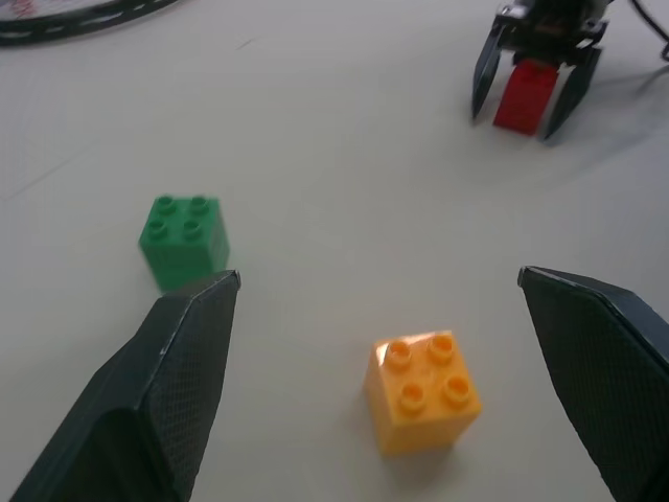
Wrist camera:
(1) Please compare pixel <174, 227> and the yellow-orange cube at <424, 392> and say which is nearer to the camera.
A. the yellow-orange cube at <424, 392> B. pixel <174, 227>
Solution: A
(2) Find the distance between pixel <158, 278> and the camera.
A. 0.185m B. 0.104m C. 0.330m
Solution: A
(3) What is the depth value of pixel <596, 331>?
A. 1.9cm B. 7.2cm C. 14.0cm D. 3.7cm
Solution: B
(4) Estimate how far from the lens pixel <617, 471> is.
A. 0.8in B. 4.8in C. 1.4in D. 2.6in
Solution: D
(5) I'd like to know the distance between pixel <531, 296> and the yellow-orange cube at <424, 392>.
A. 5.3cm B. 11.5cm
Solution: A
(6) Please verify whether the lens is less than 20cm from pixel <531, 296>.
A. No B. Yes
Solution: B
